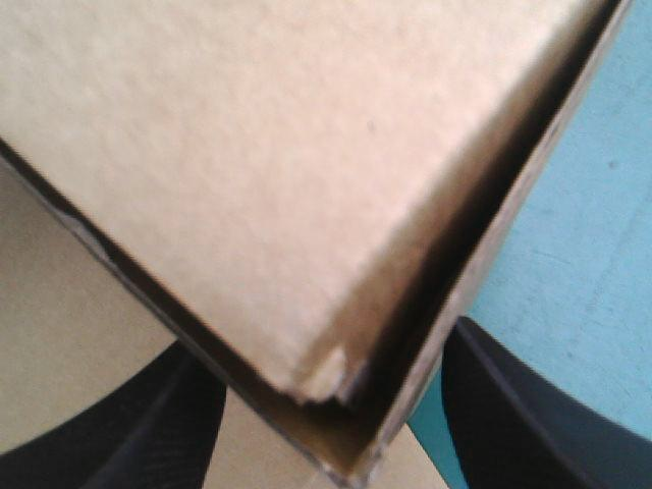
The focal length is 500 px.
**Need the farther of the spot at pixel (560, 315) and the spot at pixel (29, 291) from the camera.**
the spot at pixel (29, 291)

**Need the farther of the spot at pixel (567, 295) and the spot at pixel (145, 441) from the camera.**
the spot at pixel (567, 295)

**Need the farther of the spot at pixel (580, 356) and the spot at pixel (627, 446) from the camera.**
the spot at pixel (580, 356)

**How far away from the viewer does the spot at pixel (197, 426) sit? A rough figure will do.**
approximately 0.10m

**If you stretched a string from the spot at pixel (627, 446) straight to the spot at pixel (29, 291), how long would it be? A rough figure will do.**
approximately 0.30m

